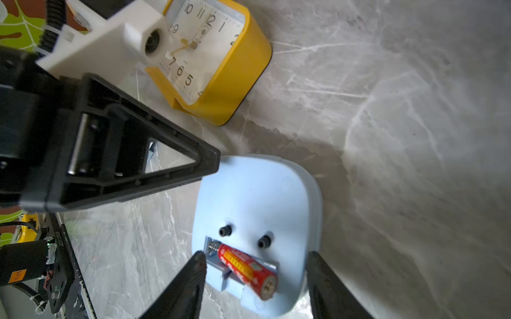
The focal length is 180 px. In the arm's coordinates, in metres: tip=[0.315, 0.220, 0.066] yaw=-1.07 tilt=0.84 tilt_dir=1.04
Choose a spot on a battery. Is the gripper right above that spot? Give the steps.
Battery: at (249, 270)
Going straight down, the gripper lands at: (267, 255)
Error right in the picture ≈ -0.007 m
Error up in the picture ≈ -0.006 m
Picture right, in the arm's axes = (cos(yaw), sin(yaw)) = (cos(-1.07), sin(-1.07)) = (0.480, -0.877)
Picture up, in the arm's axes = (-sin(yaw), cos(yaw)) = (0.877, 0.480)
Move = error right × picture right + error up × picture up = -0.007 × (0.480, -0.877) + (-0.006) × (0.877, 0.480) = (-0.009, 0.003) m
Target = tip + move = (0.315, 0.220) + (-0.009, 0.003) = (0.306, 0.223) m
Length of the move = √((-0.009)² + 0.003²) = 0.009 m
Lined up (within 0.02 m)? 0.009 < 0.02, so yes
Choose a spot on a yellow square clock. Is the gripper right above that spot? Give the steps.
Yellow square clock: at (229, 71)
Going straight down, the gripper lands at: (267, 255)
Error right in the picture ≈ -0.036 m
Error up in the picture ≈ 0.132 m
Picture right, in the arm's axes = (cos(yaw), sin(yaw)) = (cos(-1.07), sin(-1.07)) = (0.480, -0.877)
Picture up, in the arm's axes = (-sin(yaw), cos(yaw)) = (0.877, 0.480)
Move = error right × picture right + error up × picture up = -0.036 × (0.480, -0.877) + 0.132 × (0.877, 0.480) = (0.098, 0.095) m
Target = tip + move = (0.315, 0.220) + (0.098, 0.095) = (0.413, 0.315) m
Length of the move = √(0.098² + 0.095²) = 0.136 m
Lined up (within 0.02 m)? 0.136 ≥ 0.02, so no
